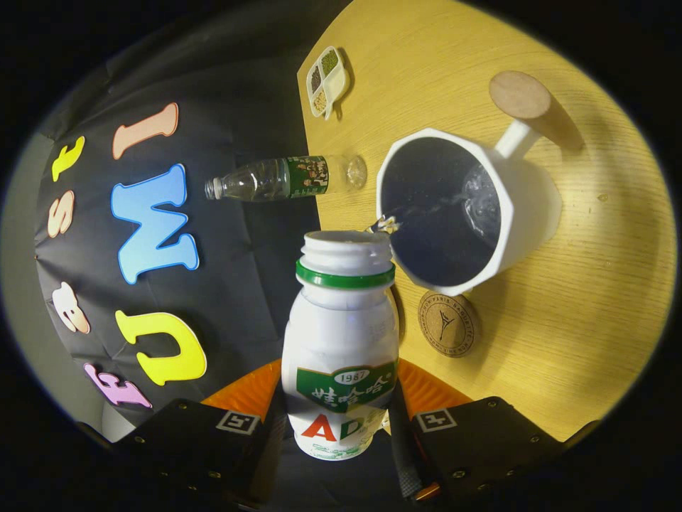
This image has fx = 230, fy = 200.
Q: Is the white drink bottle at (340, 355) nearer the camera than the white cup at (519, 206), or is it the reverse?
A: Closer: the white cup
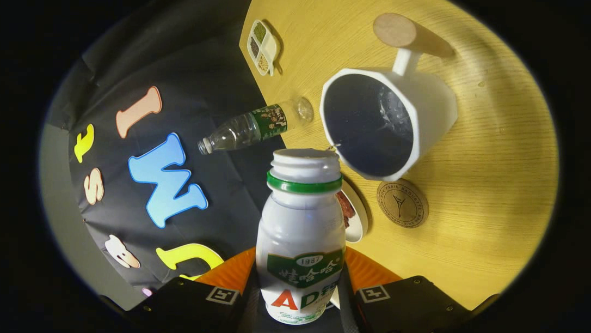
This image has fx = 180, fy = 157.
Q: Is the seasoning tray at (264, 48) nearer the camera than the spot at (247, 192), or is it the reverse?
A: Closer: the seasoning tray at (264, 48)
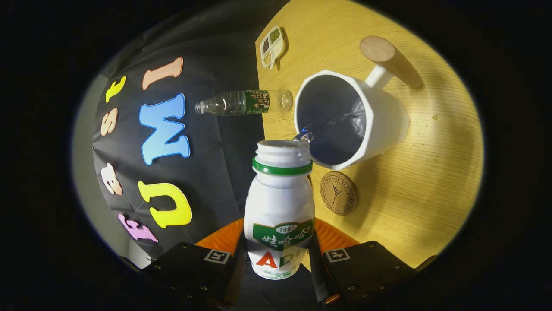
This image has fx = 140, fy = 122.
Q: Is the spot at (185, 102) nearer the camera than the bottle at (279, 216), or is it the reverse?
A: Closer: the bottle at (279, 216)
